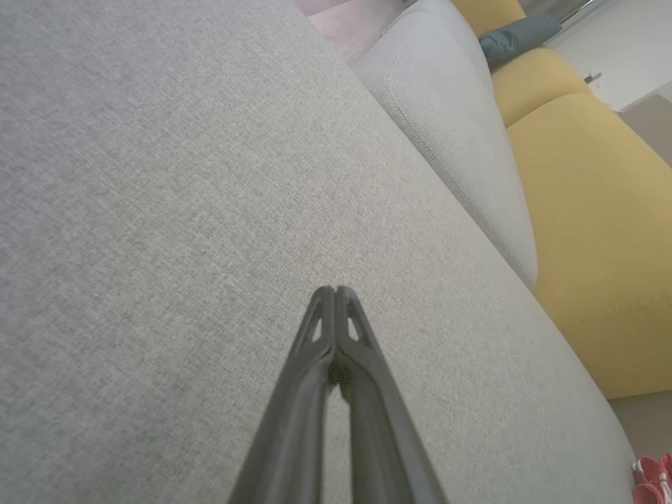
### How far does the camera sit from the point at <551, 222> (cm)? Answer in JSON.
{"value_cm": 90.8}

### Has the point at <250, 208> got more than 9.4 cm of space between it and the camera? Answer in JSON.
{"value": true}

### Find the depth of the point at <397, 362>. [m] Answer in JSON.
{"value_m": 0.198}

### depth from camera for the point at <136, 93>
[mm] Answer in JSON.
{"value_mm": 159}

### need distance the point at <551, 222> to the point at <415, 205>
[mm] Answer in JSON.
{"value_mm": 785}

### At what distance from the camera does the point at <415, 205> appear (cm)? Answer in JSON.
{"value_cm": 30.6}

